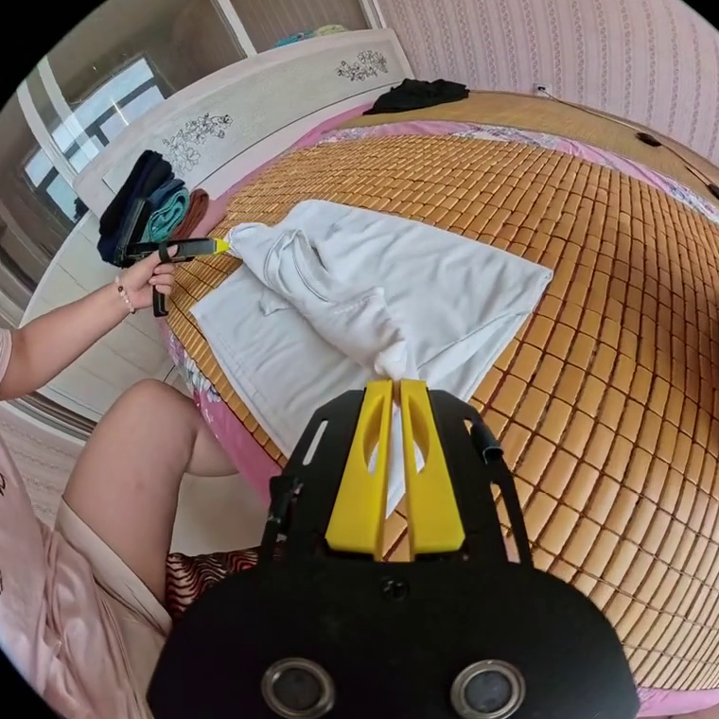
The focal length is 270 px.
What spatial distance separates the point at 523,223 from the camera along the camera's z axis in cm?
32.7

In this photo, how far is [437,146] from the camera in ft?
1.865

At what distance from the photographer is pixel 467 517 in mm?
57

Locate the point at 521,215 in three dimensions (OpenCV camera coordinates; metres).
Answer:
(0.244, -0.233, 0.337)

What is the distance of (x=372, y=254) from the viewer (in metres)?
0.368

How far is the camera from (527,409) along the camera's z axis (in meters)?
0.209

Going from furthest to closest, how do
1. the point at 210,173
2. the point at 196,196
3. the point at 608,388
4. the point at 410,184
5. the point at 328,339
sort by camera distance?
the point at 210,173 → the point at 196,196 → the point at 410,184 → the point at 328,339 → the point at 608,388

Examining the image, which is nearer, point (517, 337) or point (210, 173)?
point (517, 337)

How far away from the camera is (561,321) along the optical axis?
0.776 feet

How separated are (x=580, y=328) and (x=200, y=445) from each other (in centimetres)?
65.3

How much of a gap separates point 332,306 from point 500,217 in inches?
11.62

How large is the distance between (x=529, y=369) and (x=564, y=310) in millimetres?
92

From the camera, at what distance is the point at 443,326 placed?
0.883 ft

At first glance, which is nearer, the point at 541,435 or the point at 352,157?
the point at 541,435

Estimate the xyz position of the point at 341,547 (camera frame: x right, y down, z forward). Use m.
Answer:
(-0.006, 0.045, 0.055)

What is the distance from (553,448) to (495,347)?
112 mm

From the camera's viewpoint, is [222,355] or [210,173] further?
[210,173]

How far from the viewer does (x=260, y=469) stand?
290 mm

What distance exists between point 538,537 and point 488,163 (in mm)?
658

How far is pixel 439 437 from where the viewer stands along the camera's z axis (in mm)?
83

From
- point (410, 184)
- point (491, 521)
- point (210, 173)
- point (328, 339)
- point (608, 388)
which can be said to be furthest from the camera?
point (210, 173)

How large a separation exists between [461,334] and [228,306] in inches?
15.36

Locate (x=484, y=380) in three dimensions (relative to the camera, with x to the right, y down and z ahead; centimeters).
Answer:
(11.9, 1.9, 23.6)
